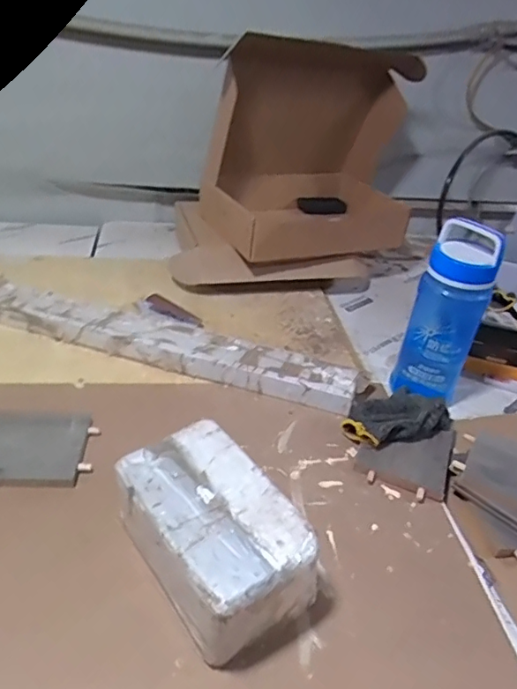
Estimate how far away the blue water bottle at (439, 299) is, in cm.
80.7
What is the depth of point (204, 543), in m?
0.486
